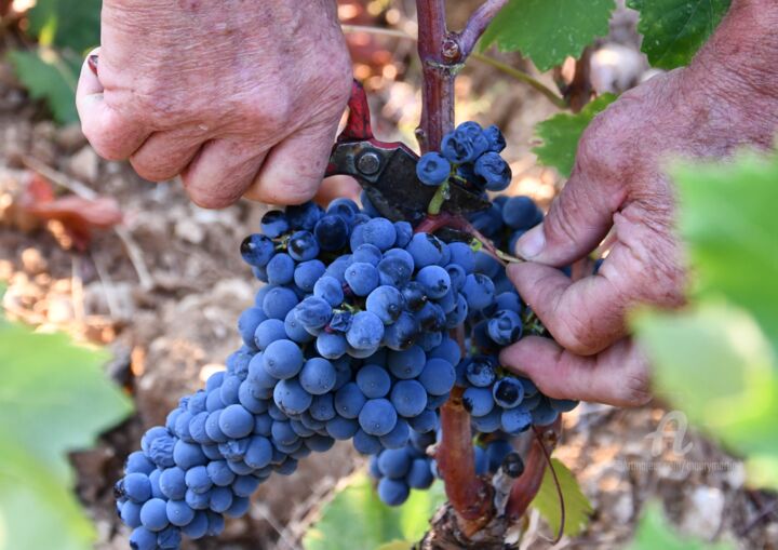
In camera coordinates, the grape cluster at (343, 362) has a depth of five hundred fifty-seven millimetres.
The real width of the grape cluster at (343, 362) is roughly one hundred twenty-five millimetres.
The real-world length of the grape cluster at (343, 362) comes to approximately two hundred eight millimetres.
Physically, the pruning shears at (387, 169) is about one hundred seventy-nine millimetres in length.
